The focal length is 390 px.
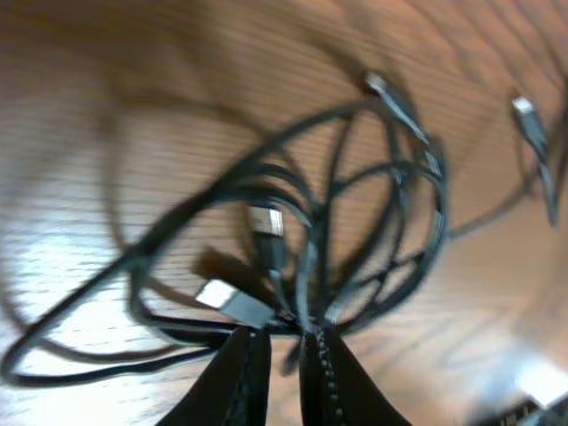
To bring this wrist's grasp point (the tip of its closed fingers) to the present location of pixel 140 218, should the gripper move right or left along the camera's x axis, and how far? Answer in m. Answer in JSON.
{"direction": "left", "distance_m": 0.053}

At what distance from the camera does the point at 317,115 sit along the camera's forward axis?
170 mm

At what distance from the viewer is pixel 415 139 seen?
0.699 feet

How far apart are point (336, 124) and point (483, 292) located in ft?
0.845

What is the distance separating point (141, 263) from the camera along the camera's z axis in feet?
0.495

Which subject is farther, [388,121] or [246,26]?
[388,121]

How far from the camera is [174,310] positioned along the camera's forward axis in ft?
0.552

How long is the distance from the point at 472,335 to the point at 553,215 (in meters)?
0.141

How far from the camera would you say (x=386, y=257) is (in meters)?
0.240

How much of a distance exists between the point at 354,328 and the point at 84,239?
0.176 m

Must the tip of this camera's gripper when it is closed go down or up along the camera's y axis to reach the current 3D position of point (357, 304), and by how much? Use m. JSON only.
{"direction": "down", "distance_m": 0.024}

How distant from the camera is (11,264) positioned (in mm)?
125

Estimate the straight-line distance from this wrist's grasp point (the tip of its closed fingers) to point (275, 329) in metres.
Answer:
0.099

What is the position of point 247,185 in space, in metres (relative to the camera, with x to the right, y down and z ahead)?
(-0.015, -0.012, 0.163)

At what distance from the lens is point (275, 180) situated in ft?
0.558

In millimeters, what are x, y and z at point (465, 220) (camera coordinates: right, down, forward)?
(133, 6, 280)

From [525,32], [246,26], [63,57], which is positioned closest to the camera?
[63,57]

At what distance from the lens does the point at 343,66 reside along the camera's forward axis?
0.168 m

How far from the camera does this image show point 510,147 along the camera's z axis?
275 millimetres

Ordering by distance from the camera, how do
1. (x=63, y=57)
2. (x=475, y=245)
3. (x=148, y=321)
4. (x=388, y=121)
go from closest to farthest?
(x=63, y=57) < (x=148, y=321) < (x=388, y=121) < (x=475, y=245)

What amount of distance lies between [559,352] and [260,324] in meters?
0.638

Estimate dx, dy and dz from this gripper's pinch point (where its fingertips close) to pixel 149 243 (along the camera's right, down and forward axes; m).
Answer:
(-0.052, -0.022, 0.054)

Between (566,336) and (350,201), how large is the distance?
593 millimetres

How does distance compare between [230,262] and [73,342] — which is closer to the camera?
[73,342]

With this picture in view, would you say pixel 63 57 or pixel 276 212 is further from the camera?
pixel 276 212

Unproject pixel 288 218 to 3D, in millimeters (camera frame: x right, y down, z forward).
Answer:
(2, 3, 183)

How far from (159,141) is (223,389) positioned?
97 mm
